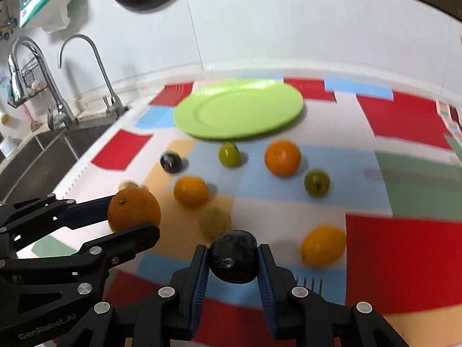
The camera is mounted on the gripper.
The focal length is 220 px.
[request] Suppose a lens blur is added that grows stronger with distance from the camera. Which of the orange @ x=283, y=157 or the yellow fruit @ x=324, y=243 would be less blurred?
[reply] The yellow fruit.
[request] Would the orange @ x=283, y=157 need a longer hook than the yellow fruit @ x=324, y=243 to pull it in to the camera?
[reply] Yes.
[request] If a waterline drawn on the image rose steadily from its bottom edge, which of the yellow fruit @ x=324, y=243 or the orange @ x=283, y=157 would it reach first?
[reply] The yellow fruit.
